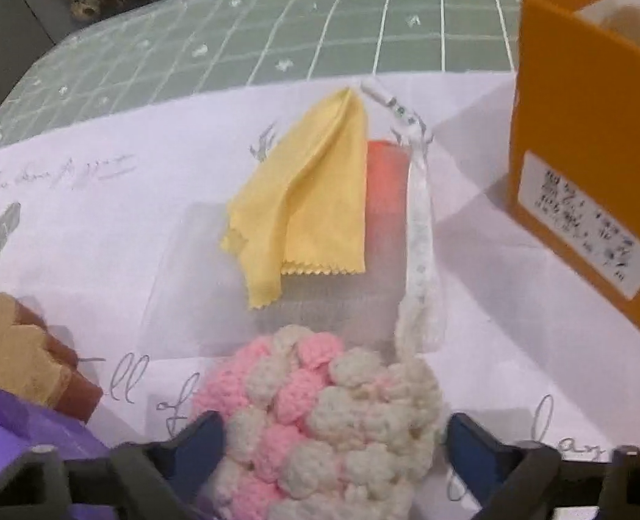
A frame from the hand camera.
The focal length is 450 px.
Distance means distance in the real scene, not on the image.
Question: How long would a straight line from the point at (251,383) to the point at (61,180) be? Tell me briefly.
Answer: Around 27.5 centimetres.

Question: Any idea how far the point at (404,483) is from the point at (100,316)? Tell me briefly.
Answer: It comes to 19.0 centimetres.

Question: Compare the point at (404,483) with the point at (488,41): which one is closer to the camera? Tell me briefly.
Answer: Going with the point at (404,483).

